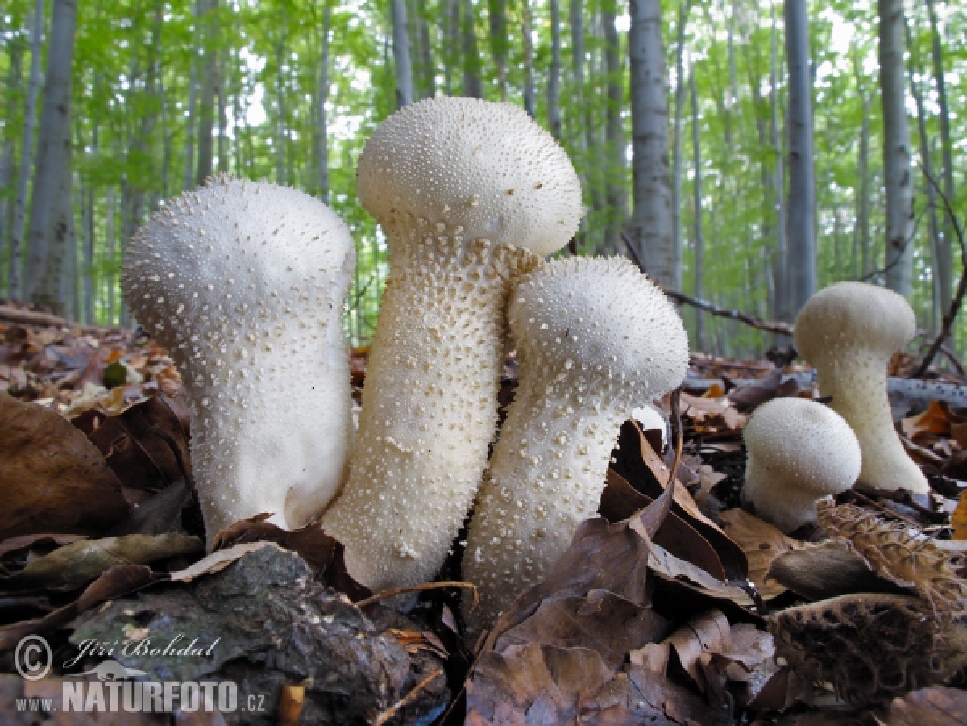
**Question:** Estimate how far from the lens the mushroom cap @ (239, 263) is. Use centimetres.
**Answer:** 18.4 centimetres.

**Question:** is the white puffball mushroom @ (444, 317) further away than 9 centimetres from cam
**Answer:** Yes.

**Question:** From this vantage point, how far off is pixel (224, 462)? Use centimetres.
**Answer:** 19.1 centimetres.

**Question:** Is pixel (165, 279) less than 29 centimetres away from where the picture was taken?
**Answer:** Yes.

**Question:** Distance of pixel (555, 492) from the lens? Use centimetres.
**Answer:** 19.6 centimetres.

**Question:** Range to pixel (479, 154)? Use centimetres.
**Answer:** 19.4 centimetres.

